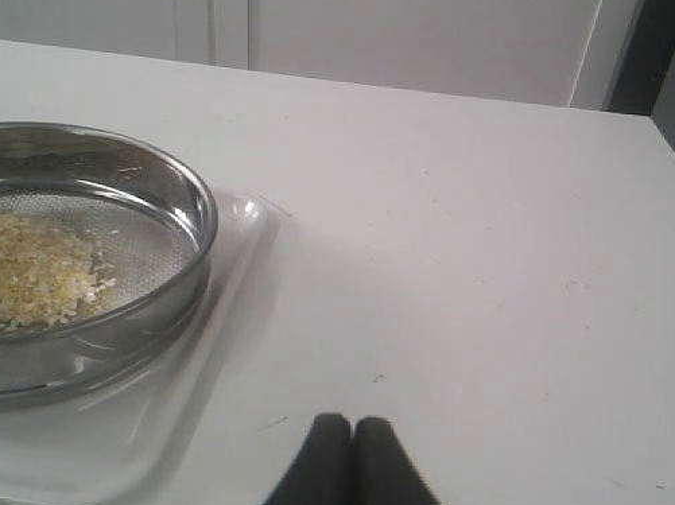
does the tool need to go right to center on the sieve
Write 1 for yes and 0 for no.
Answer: 0
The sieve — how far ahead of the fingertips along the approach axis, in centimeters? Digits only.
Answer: 32.8
